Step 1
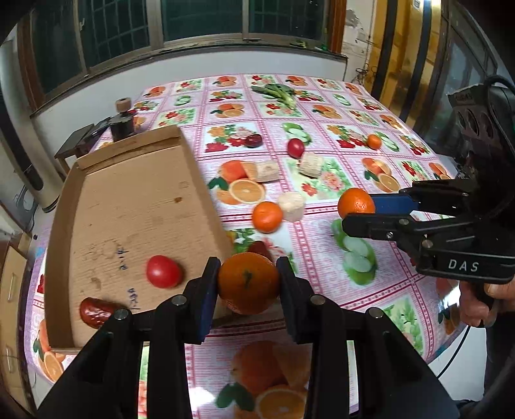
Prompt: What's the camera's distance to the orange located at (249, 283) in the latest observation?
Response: From where the picture was taken, the orange located at (249, 283) in the latest observation is about 9.4 cm away.

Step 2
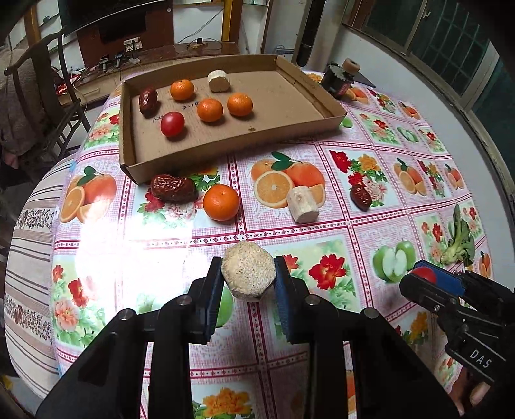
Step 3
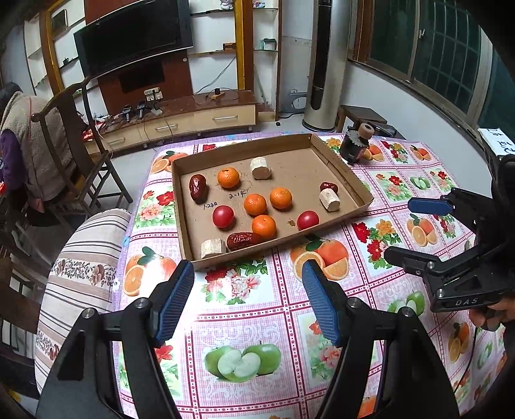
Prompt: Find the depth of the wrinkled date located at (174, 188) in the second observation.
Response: The camera sees the wrinkled date located at (174, 188) in the second observation at a depth of 17.5 cm.

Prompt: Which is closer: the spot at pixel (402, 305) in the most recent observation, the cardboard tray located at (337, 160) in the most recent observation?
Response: Measured from the camera, the closer of the spot at pixel (402, 305) in the most recent observation and the cardboard tray located at (337, 160) in the most recent observation is the spot at pixel (402, 305) in the most recent observation.

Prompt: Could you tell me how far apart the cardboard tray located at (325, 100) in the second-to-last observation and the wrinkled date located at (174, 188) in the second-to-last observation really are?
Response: Measured in 3D, the distance from the cardboard tray located at (325, 100) in the second-to-last observation to the wrinkled date located at (174, 188) in the second-to-last observation is 26.7 cm.

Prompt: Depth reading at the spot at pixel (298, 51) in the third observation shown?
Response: Along the camera's viewing axis, the spot at pixel (298, 51) in the third observation shown is 155.0 cm out.

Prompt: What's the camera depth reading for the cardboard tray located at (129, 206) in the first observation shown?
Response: The range from the camera to the cardboard tray located at (129, 206) in the first observation shown is 22.6 cm.

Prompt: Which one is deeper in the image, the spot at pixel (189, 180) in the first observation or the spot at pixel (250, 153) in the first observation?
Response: Of the spot at pixel (250, 153) in the first observation and the spot at pixel (189, 180) in the first observation, the more distant from the viewpoint is the spot at pixel (250, 153) in the first observation.

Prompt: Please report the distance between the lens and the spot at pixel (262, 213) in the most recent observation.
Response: Along the camera's viewing axis, the spot at pixel (262, 213) in the most recent observation is 29.5 cm out.

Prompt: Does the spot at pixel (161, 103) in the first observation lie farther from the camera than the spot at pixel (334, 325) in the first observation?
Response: Yes

